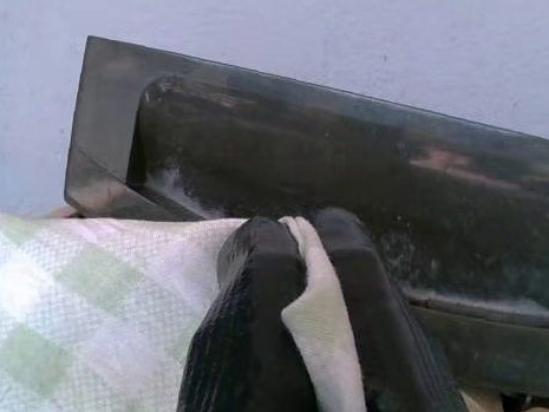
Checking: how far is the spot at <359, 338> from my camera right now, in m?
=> 0.061 m
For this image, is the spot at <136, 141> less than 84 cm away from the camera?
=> Yes
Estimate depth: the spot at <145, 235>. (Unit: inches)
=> 4.0 in
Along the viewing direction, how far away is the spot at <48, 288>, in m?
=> 0.100 m
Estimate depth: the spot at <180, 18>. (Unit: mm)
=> 506 mm
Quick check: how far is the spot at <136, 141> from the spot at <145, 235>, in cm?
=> 26.5 cm
